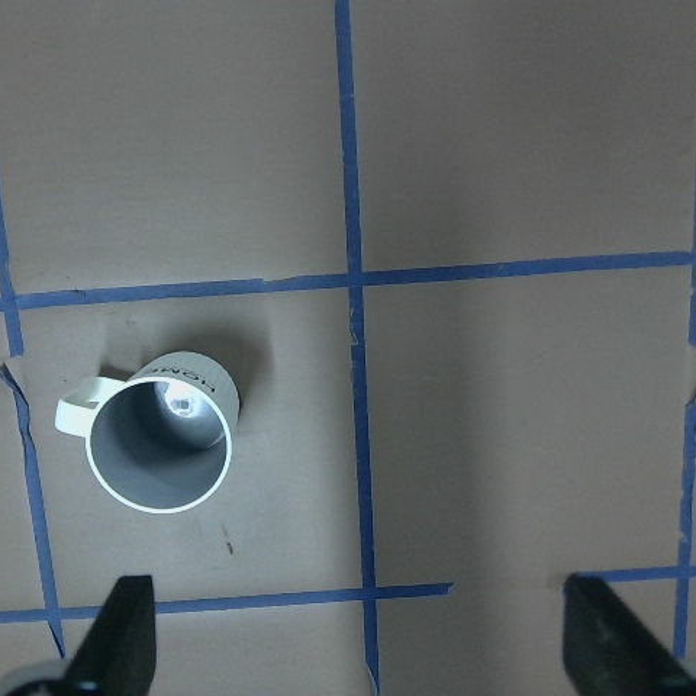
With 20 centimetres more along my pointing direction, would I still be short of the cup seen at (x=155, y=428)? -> Yes.
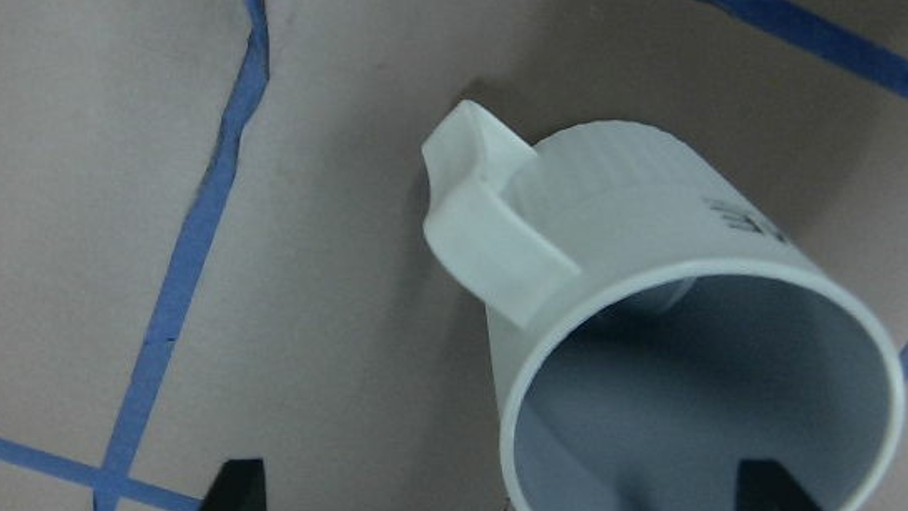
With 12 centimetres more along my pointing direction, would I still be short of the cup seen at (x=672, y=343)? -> No.
